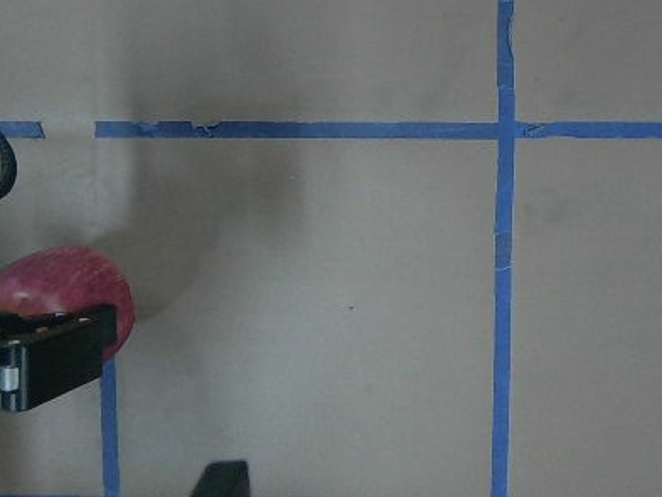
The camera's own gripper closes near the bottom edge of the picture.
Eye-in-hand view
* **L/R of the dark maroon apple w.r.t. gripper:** Left.
